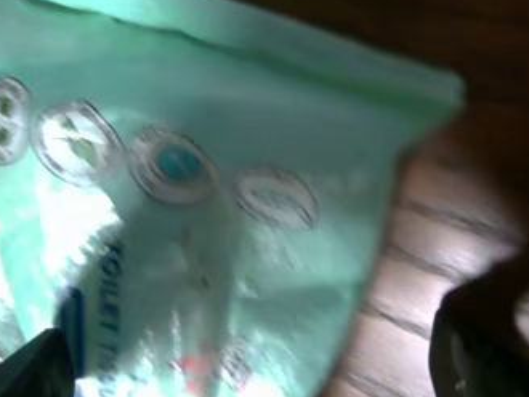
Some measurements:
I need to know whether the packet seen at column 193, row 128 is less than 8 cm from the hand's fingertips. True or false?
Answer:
true
